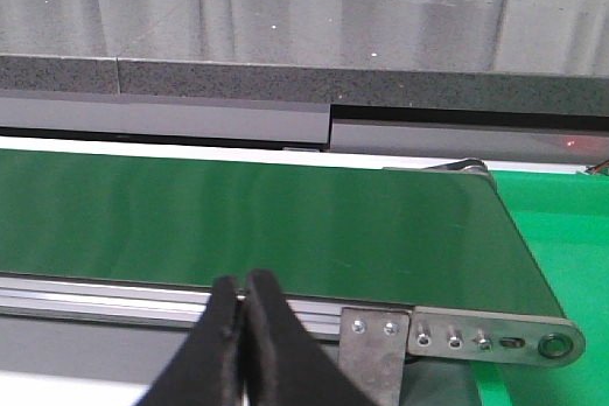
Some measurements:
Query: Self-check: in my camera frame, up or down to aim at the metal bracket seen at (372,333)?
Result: Down
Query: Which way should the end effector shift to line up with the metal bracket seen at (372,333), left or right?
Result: Right
